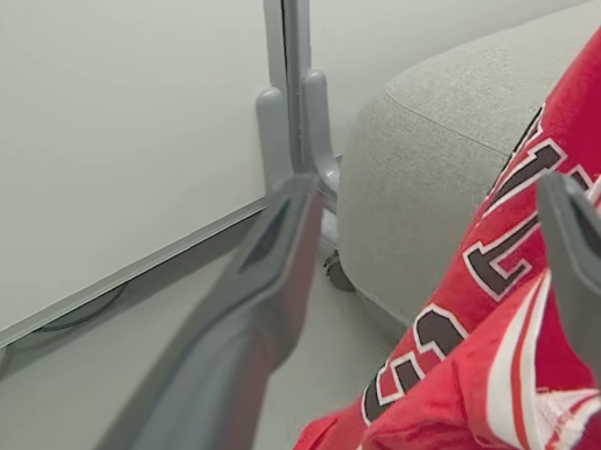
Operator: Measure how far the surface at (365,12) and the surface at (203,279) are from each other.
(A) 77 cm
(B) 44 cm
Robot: (B) 44 cm
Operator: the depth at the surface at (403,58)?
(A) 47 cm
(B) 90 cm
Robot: (B) 90 cm
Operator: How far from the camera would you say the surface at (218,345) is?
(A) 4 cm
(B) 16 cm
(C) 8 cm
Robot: (C) 8 cm
